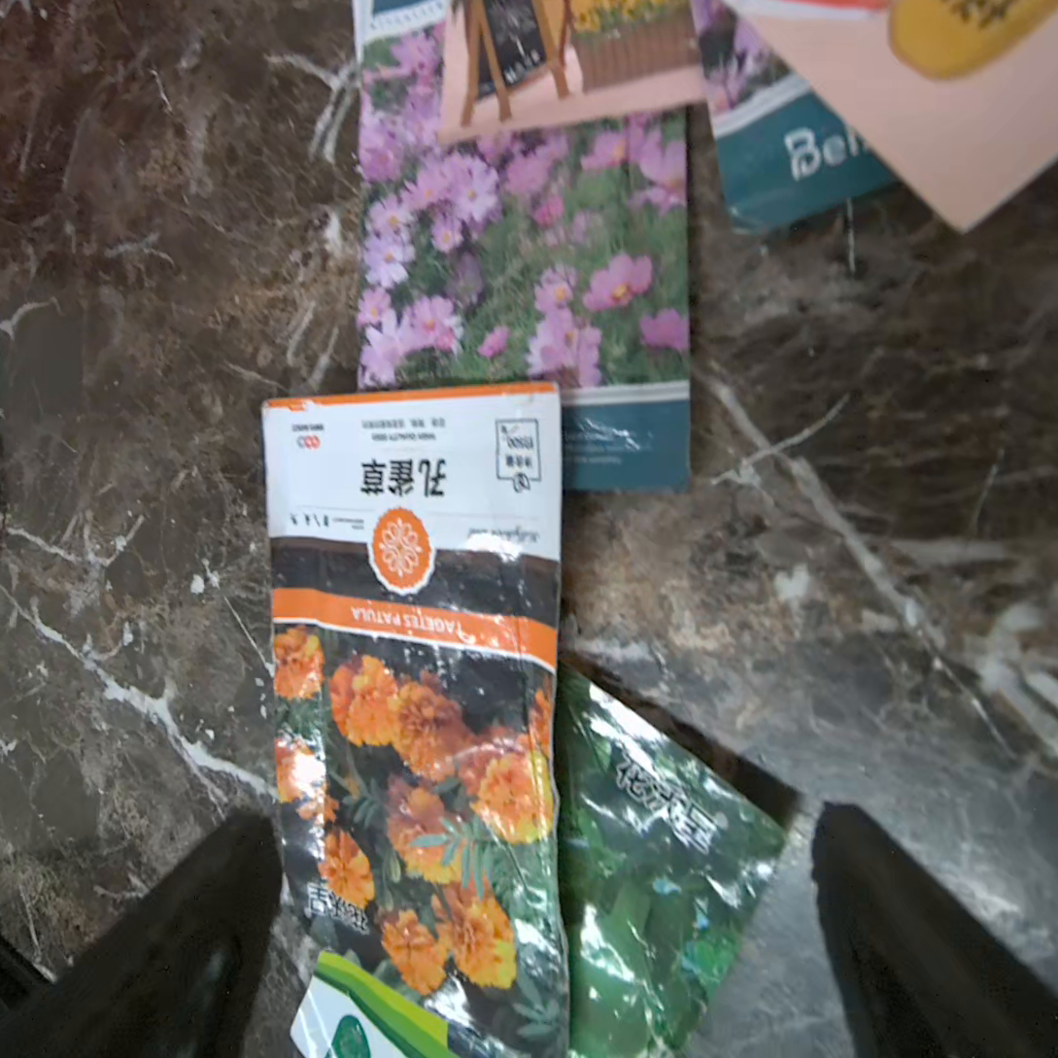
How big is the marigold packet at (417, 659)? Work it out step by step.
True span ≈ 17.5 cm
Endpoints: (411, 392), (425, 1006)
Span in pixels = √((425 - 411)² + (1006 - 392)²) = 614 px
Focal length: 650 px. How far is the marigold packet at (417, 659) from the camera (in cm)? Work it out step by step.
Depth = focal length × true span / span in pixels = 650 × 17.5 / 614 = 18.5 cm
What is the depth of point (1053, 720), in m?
0.125
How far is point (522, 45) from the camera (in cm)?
16.9
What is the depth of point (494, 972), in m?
0.185
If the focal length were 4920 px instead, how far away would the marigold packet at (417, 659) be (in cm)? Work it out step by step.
Depth = focal length × true span / span in pixels = 4920 × 17.5 / 614 = 140.2 cm
